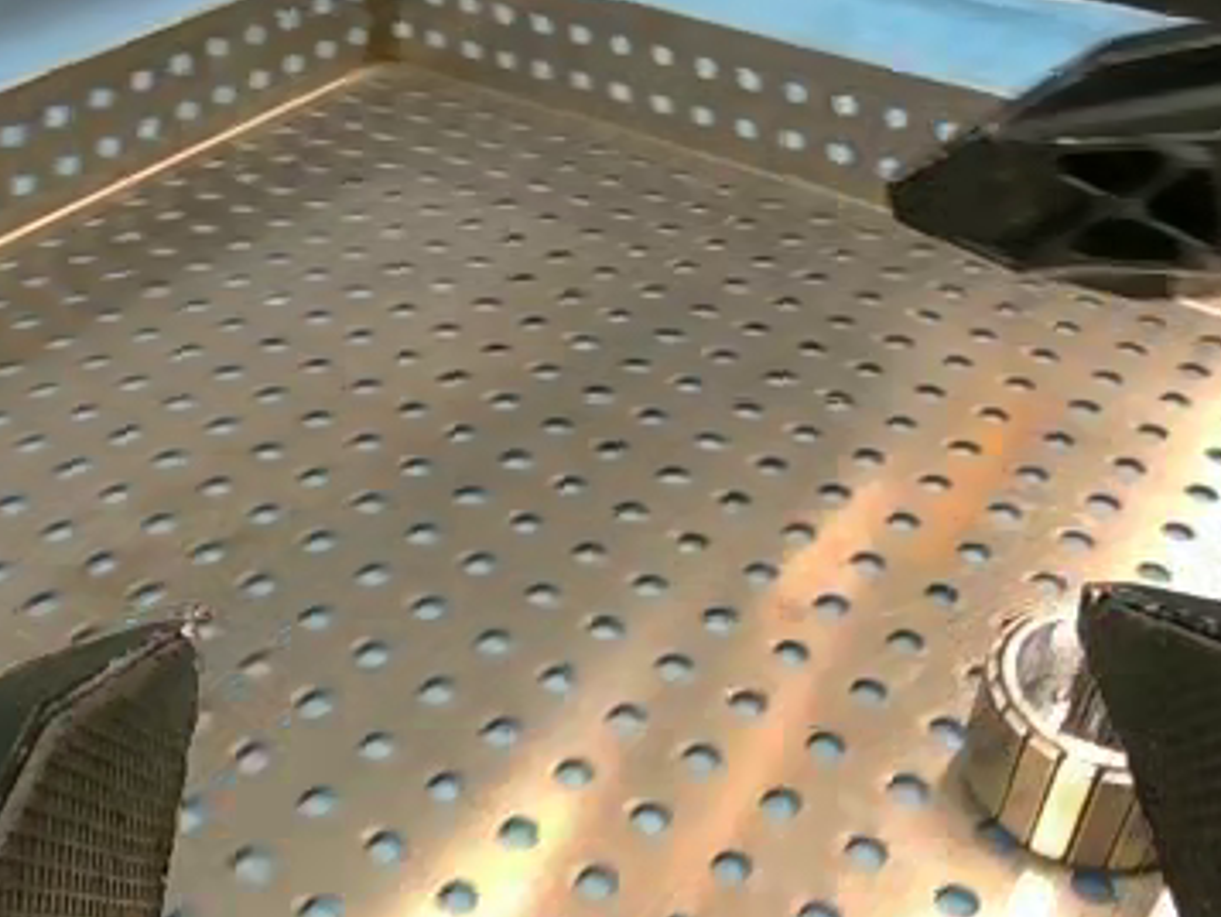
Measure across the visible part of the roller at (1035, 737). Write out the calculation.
Actual size ≈ 3.9 cm
Edge pixels: (1002, 624), (1075, 870)
Size in the image = sqrt((1075 - 1002)^2 + (870 - 624)^2) = 257 px
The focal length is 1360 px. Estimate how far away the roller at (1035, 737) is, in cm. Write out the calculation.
Distance = focal length * actual size / size in the image = 1360 * 3.9 / 257 = 20.6 cm
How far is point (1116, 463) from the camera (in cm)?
28.6
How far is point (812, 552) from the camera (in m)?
0.268
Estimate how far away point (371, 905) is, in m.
0.207
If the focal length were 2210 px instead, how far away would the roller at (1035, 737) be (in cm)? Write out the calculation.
Distance = focal length * actual size / size in the image = 2210 * 3.9 / 257 = 33.5 cm
